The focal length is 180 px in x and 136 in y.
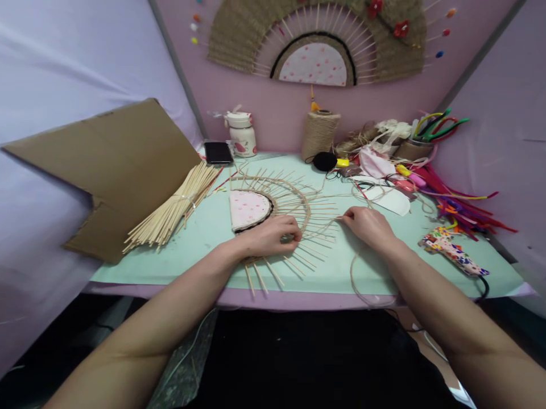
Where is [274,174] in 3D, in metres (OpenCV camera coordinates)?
(0.007, -0.123, 0.556)

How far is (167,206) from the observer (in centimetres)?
41.5

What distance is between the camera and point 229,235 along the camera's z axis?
0.390 meters

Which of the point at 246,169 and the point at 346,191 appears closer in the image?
the point at 346,191

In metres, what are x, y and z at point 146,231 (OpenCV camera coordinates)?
(-0.235, 0.068, 0.361)

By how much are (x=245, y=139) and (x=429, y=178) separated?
0.580 metres

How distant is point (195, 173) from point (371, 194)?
48.7 cm

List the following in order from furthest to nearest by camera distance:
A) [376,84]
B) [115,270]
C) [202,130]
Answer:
[202,130], [376,84], [115,270]

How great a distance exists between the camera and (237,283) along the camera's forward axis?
0.321m

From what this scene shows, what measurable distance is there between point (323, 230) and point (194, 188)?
1.140 ft

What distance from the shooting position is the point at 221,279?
291 millimetres

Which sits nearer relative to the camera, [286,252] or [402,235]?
[286,252]

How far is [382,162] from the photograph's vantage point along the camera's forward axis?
0.526 m

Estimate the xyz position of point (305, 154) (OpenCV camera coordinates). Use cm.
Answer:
(11.4, -22.8, 60.6)

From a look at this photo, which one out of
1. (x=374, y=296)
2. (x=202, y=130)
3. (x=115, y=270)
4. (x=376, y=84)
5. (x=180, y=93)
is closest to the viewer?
(x=374, y=296)

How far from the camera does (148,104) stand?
40.2cm

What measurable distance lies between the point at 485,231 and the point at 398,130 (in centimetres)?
41.9

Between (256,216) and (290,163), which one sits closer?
(256,216)

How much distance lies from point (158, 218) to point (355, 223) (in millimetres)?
400

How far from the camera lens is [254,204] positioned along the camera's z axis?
435mm

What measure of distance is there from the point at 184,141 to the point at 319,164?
0.563m

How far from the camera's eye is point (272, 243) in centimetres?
30.8

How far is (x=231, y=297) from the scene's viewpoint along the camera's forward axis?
0.311 meters
